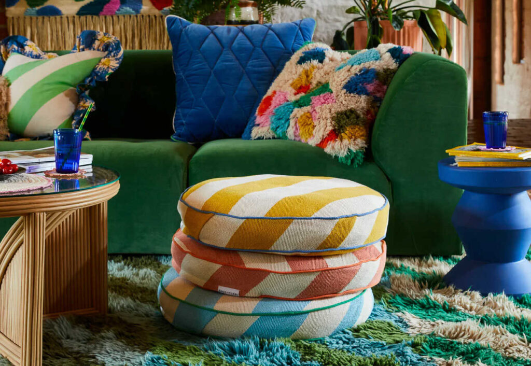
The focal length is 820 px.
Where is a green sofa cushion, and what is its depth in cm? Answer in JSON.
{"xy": [279, 163], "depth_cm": 297.1}
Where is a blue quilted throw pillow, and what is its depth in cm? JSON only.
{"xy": [226, 72], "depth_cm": 347.3}
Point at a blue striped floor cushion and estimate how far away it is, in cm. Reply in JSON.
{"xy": [258, 312], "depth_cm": 229.8}
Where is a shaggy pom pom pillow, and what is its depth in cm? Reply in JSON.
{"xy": [327, 99], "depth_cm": 308.2}
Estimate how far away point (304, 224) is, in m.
2.27
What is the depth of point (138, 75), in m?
3.69
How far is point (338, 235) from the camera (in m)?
2.30
